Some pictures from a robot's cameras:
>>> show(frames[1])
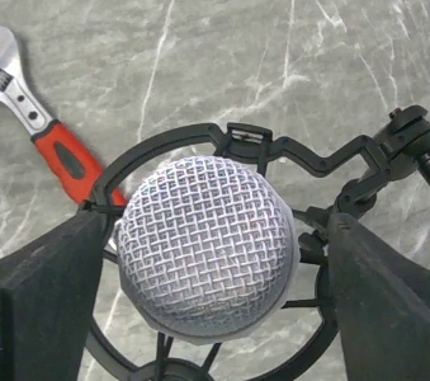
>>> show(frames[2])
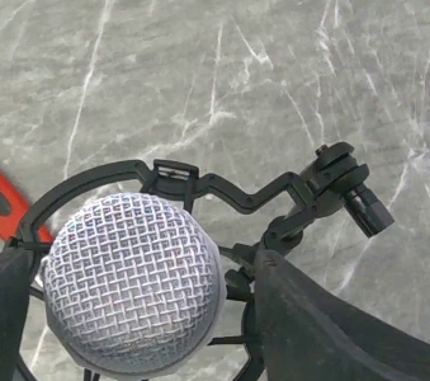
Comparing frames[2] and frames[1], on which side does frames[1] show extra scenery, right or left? left
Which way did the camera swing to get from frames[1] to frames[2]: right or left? right
